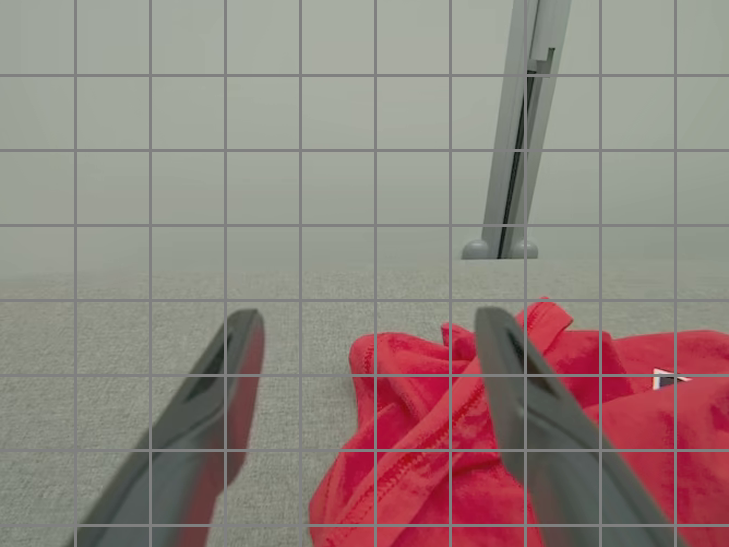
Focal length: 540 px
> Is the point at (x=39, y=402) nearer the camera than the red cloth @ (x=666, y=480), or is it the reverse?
the red cloth @ (x=666, y=480)
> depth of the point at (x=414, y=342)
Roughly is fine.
about 282mm
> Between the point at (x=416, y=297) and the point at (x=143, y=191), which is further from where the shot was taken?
the point at (x=143, y=191)
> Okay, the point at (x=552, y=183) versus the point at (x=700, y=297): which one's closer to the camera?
the point at (x=700, y=297)
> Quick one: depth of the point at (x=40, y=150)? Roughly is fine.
about 692mm
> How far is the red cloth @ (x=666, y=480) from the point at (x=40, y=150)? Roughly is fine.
about 764mm
